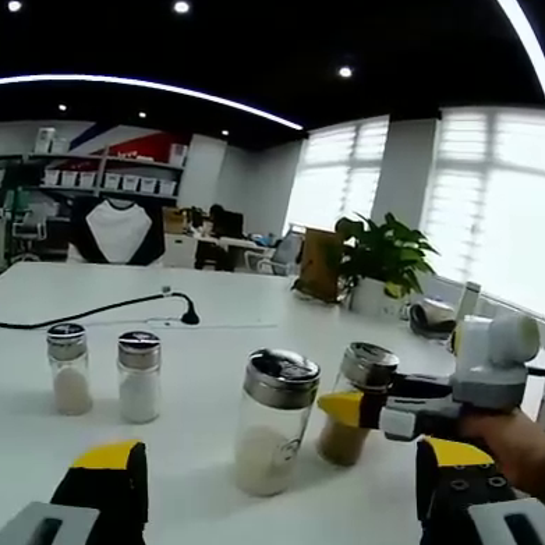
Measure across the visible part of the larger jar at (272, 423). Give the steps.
Physical span: about 4.8 cm
Edge pixels: (240, 416), (304, 430)
Span in pixels = sqrt((304 - 240)^2 + (430 - 416)^2) = 66 px
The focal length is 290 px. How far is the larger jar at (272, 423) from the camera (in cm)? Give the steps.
Distance from the camera = focal length * physical span / span in pixels = 290 * 4.8 / 66 = 21.1 cm
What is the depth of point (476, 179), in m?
1.934
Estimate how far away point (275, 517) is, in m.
0.196
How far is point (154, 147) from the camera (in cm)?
411.5
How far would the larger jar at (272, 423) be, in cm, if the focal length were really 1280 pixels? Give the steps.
Distance from the camera = focal length * physical span / span in pixels = 1280 * 4.8 / 66 = 93.1 cm
